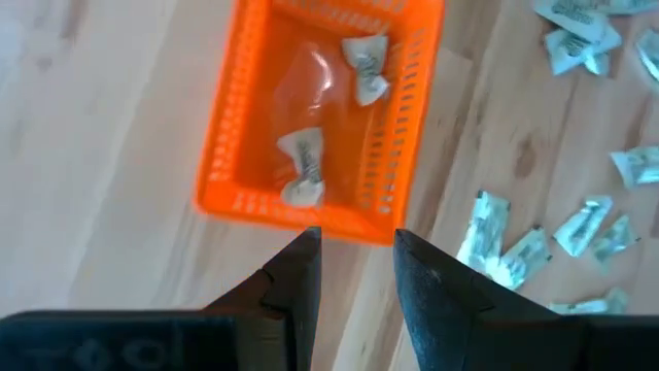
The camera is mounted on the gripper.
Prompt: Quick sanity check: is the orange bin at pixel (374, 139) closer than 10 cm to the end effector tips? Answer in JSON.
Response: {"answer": false}

